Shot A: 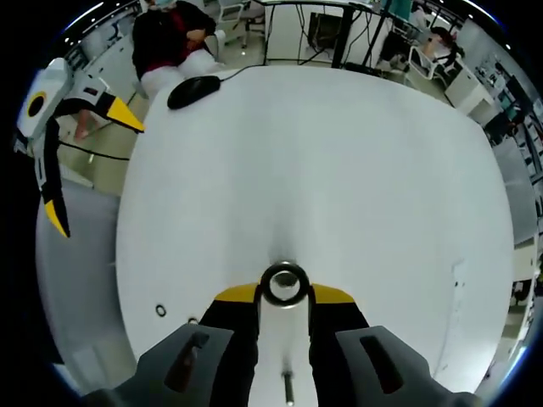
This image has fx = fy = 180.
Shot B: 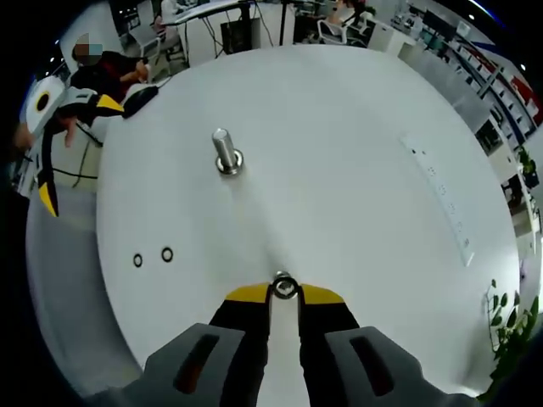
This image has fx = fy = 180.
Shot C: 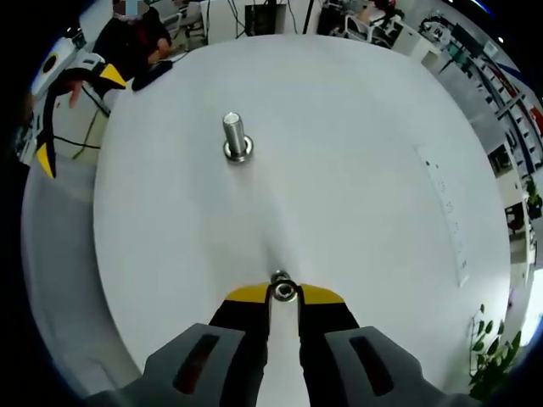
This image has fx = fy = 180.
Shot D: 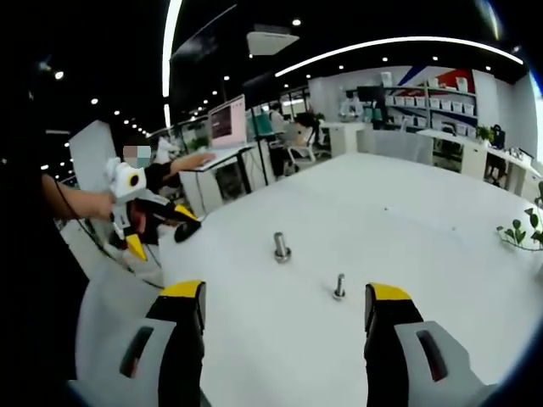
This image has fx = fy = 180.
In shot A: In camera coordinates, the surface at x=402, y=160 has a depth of 24.0 centimeters.
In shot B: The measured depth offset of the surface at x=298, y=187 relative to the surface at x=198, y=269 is 3.8 centimeters.
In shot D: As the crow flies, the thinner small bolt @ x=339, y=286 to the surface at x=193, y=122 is 519.4 centimeters.
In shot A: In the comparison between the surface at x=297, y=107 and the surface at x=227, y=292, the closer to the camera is the surface at x=227, y=292.
